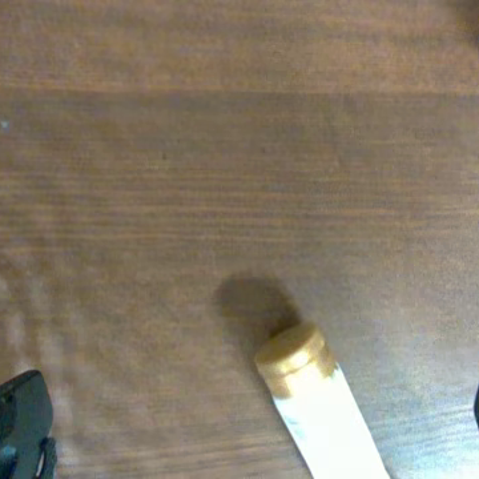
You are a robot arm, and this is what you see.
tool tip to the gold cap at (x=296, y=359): 17.2 cm
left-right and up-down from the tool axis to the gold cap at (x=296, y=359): right by 1.8 cm, down by 10.8 cm
